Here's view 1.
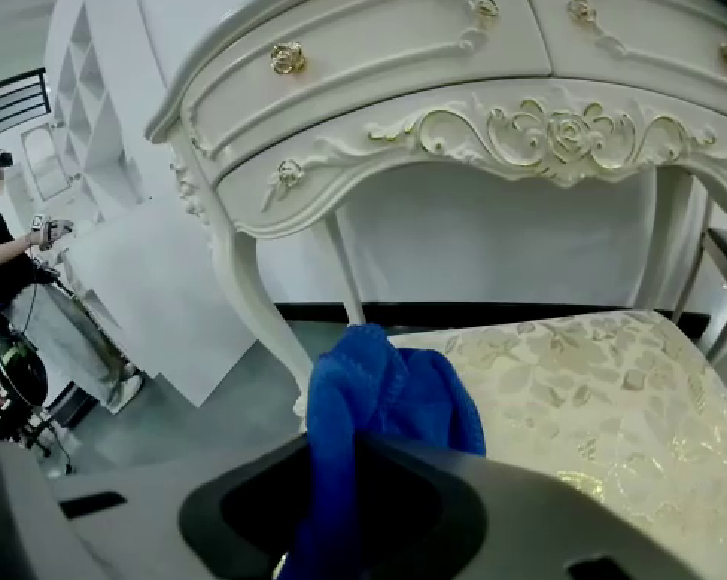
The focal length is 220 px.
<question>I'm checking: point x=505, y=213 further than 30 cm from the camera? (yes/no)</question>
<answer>yes</answer>
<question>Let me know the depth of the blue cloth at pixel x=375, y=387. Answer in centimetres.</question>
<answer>10.4</answer>
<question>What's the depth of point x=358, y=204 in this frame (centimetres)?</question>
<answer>67.0</answer>
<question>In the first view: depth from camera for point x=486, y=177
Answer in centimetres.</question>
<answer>52.1</answer>
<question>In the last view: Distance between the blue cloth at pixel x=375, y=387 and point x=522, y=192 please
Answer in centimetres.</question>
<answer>63.7</answer>
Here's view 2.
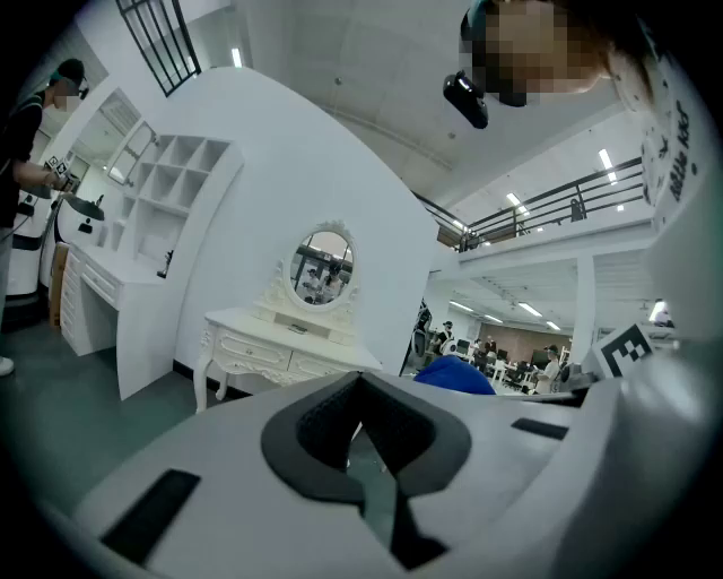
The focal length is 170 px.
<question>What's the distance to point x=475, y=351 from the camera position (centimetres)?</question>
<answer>534.7</answer>
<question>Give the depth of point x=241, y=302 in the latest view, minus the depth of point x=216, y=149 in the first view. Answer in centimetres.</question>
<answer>88.6</answer>
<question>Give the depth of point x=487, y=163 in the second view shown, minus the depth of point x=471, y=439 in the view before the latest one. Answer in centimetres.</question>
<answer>297.5</answer>
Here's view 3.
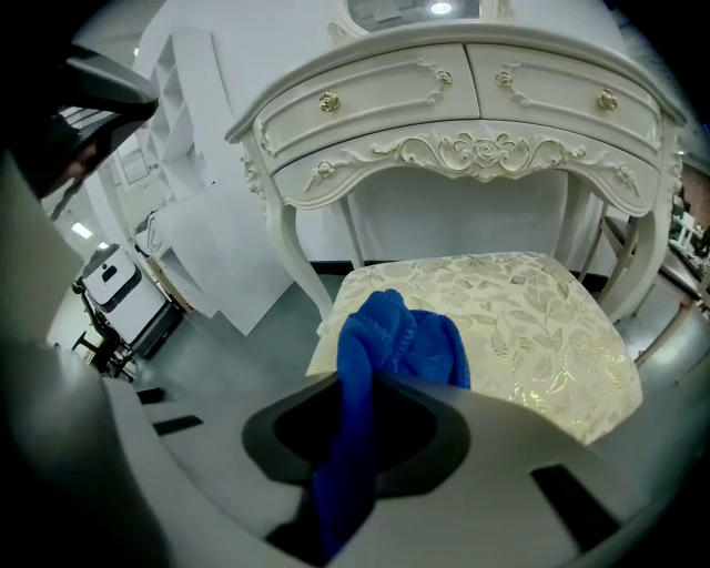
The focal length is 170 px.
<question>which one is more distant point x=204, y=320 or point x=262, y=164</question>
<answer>point x=204, y=320</answer>
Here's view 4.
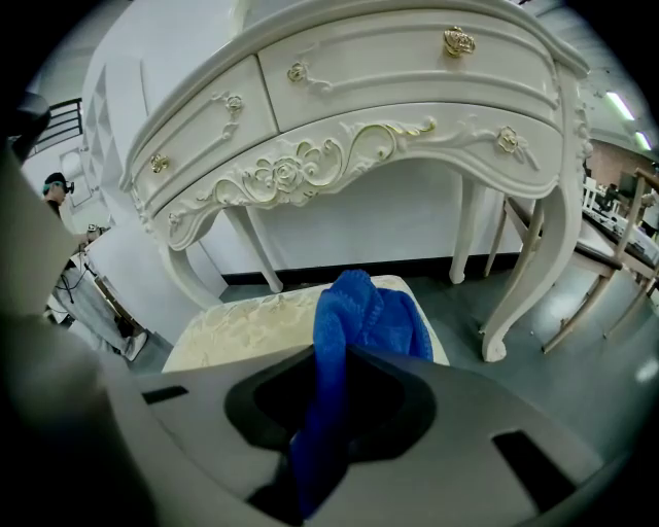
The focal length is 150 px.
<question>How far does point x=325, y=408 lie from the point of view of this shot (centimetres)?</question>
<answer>7.9</answer>
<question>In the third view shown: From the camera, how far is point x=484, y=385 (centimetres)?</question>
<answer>8.8</answer>
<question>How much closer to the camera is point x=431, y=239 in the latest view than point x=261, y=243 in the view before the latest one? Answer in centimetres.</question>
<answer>28.2</answer>
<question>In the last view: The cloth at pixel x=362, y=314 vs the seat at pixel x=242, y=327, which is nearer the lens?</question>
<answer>cloth</answer>
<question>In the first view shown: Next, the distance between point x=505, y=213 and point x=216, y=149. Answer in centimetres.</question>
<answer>63.2</answer>
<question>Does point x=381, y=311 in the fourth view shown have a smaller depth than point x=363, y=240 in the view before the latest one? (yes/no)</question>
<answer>yes</answer>
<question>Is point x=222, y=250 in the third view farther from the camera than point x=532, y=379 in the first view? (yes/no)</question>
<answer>yes</answer>
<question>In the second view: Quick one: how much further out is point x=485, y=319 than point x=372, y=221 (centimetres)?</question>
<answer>445.7</answer>
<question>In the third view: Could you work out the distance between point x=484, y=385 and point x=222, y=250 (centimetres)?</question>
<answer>99.6</answer>
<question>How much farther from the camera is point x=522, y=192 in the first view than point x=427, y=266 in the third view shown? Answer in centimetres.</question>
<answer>30.0</answer>
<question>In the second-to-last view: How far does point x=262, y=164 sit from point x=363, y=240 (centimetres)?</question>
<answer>59.6</answer>
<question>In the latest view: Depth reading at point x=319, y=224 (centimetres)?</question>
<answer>66.8</answer>
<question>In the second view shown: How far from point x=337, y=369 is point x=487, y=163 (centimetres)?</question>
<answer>531.8</answer>
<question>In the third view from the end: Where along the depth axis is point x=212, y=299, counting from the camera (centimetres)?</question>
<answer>103.7</answer>
